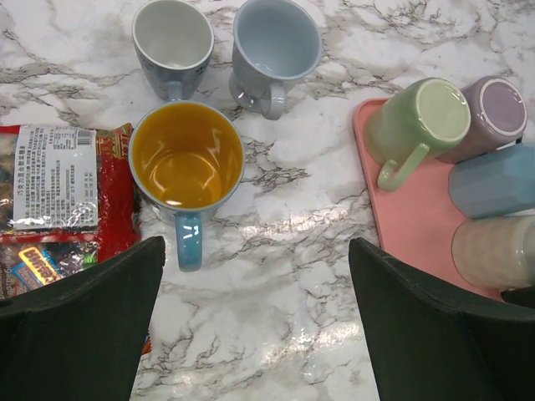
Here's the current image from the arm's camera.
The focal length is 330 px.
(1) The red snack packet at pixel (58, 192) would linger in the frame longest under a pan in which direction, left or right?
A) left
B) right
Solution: A
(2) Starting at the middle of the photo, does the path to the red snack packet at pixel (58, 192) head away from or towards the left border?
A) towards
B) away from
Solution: A
